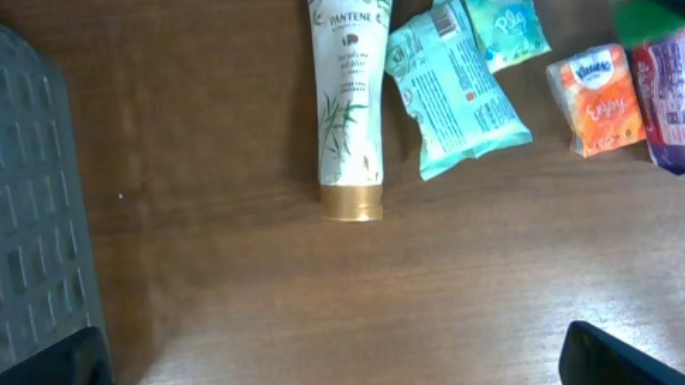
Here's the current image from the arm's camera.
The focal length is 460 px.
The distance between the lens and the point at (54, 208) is 314 millimeters.
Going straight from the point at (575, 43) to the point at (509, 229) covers 158 millimeters.
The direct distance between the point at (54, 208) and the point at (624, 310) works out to 462 millimeters.
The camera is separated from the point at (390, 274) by 390 millimeters.
